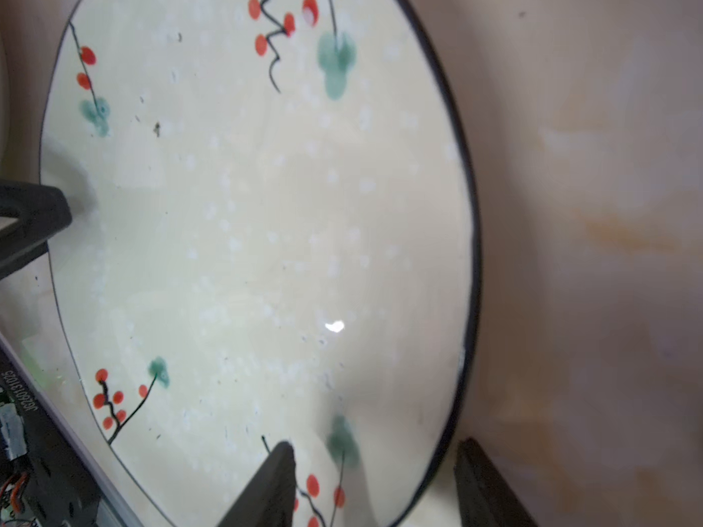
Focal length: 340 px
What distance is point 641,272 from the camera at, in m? Depth: 0.071 m.
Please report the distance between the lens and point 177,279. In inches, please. It's roughly 5.6 in from the lens.
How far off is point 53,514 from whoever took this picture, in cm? Around 24.1 cm.
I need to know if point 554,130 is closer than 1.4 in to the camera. no
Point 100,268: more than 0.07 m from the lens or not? yes
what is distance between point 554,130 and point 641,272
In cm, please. The distance is about 3.6 cm.
